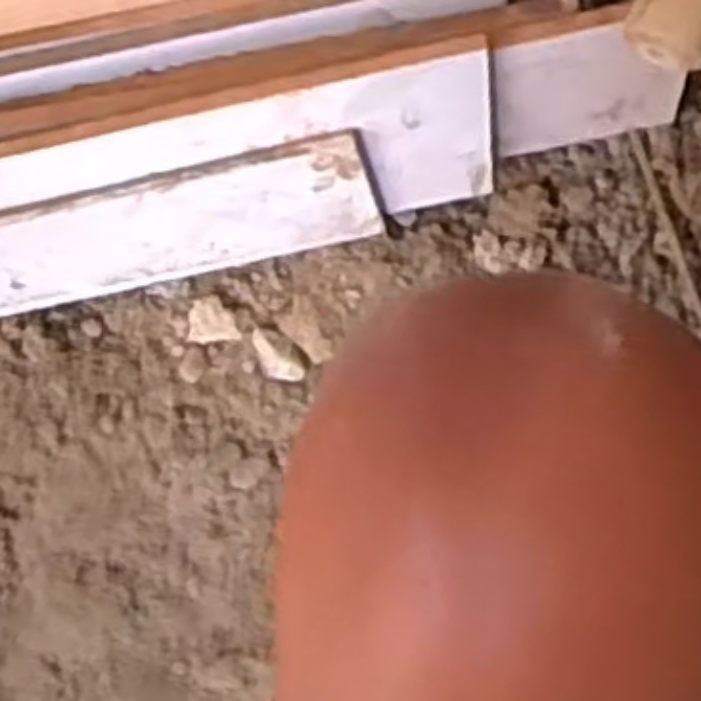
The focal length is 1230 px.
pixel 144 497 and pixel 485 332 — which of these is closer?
pixel 485 332

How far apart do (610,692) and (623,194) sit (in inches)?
15.09

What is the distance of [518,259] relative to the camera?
1.996ft

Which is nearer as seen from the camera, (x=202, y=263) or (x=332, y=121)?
(x=332, y=121)

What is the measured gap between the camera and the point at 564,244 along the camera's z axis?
2.002 ft

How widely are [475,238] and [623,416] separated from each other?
1.183ft

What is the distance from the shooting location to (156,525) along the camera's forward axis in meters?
0.645

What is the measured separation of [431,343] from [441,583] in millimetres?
50

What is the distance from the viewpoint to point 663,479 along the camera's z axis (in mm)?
256

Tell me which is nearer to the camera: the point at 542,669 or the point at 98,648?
the point at 542,669

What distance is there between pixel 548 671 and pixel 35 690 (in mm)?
459

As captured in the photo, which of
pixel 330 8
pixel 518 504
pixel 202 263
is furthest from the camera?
pixel 202 263

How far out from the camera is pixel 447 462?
0.258 meters

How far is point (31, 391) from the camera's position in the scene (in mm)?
638

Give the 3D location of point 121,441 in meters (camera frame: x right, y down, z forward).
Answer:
(-0.120, 0.047, 0.639)

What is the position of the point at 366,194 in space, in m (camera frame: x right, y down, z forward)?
(0.007, -0.071, 0.556)

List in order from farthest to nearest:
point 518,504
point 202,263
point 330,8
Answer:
point 202,263
point 330,8
point 518,504

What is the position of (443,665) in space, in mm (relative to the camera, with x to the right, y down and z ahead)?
(18, 64, 265)

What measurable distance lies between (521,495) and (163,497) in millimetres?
413

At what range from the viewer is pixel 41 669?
2.137ft

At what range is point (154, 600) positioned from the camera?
0.648m

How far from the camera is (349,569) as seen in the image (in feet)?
0.893

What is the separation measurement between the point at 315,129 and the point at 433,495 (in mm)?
280
